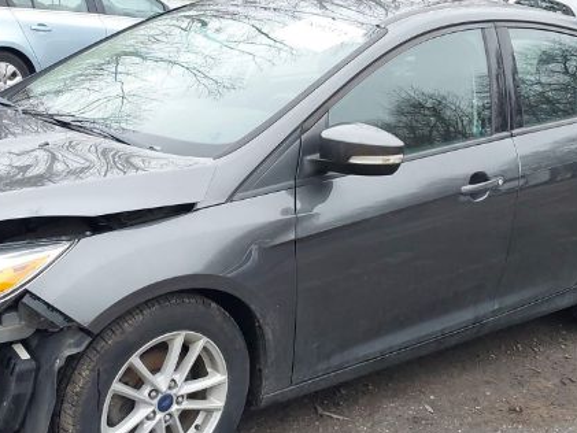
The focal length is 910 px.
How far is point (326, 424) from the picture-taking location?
365 centimetres

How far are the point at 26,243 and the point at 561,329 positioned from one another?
3.15 m

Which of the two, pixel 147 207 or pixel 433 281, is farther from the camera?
pixel 433 281

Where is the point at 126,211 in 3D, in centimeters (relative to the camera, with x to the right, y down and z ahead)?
(-50, -1, 281)

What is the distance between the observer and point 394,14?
3.82 m

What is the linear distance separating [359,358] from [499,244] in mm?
825

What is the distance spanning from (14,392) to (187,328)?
1.90ft

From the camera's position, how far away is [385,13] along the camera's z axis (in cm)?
385

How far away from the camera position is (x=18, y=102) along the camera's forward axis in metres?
3.93

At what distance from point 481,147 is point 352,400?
119 cm

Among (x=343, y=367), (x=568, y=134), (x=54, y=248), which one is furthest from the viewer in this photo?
(x=568, y=134)

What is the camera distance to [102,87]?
384 centimetres

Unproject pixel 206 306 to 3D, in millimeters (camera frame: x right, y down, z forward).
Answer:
(-268, 293, 2945)

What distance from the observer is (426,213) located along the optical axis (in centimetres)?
353

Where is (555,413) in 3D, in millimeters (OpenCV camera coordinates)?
(1140, 843, 3945)

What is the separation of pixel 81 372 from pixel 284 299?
77cm

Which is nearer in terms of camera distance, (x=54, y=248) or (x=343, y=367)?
(x=54, y=248)

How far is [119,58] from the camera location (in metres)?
4.09

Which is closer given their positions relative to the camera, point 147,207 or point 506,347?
point 147,207

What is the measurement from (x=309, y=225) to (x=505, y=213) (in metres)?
1.07

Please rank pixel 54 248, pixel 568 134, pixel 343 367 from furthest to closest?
pixel 568 134 → pixel 343 367 → pixel 54 248

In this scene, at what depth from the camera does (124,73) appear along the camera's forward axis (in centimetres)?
390

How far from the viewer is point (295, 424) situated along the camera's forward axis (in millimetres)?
3625
